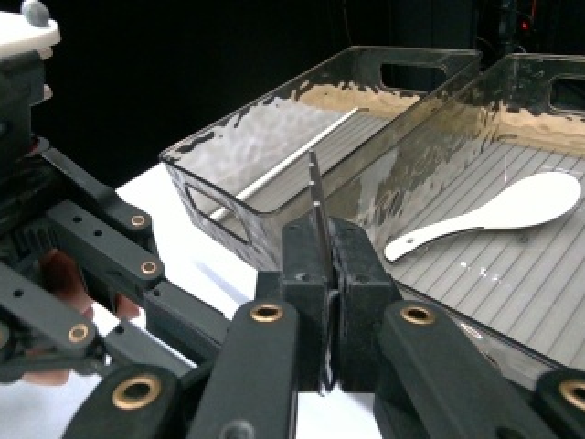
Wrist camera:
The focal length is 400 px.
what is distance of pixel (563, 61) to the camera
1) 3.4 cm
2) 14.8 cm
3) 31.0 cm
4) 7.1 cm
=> 3
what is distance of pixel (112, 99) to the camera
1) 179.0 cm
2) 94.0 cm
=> 2
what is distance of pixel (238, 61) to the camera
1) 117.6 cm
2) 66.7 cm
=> 1
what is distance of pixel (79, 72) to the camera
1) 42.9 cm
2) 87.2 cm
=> 2
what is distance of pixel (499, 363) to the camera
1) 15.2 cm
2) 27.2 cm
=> 1
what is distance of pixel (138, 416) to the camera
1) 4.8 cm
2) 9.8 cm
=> 1
